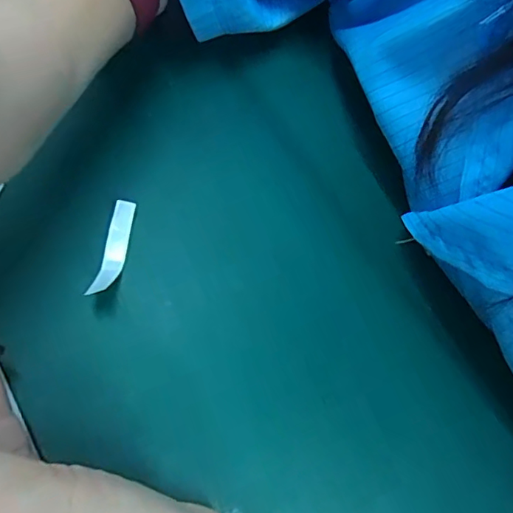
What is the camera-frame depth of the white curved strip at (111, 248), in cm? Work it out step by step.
Edges: (131, 201), (99, 293)
True span across the view ~ 3.9 cm
Span in pixels = sqrt((131 - 99)**2 + (293 - 201)**2) = 97 px
Focal length ~ 520 px
Distance from the camera = focal length * true span / span in pixels = 520 * 3.9 / 97 = 20.9 cm
